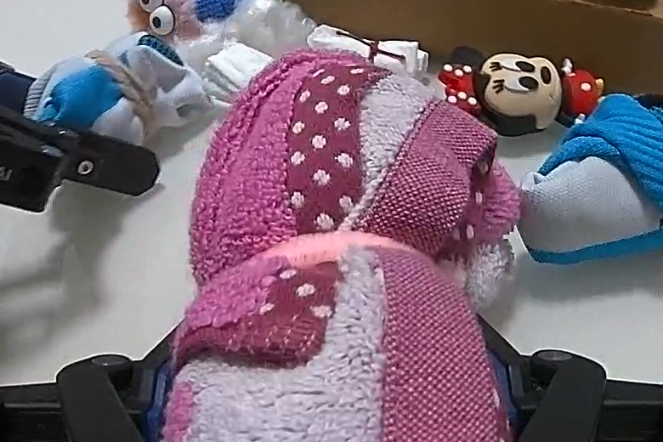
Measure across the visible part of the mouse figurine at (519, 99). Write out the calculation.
True size ≈ 3.0 cm
Opposite edges: (514, 135), (525, 56)
Size in the image = √((525 - 514)² + (135 - 56)²) = 80 px
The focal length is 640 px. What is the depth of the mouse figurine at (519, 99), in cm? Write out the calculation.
Distance = focal length × true size / size in the image = 640 × 3.0 / 80 = 24.0 cm
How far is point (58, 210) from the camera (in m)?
0.240
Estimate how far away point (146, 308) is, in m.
0.192
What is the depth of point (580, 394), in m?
0.083
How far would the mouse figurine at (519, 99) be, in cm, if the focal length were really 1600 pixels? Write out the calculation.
Distance = focal length × true size / size in the image = 1600 × 3.0 / 80 = 60.0 cm
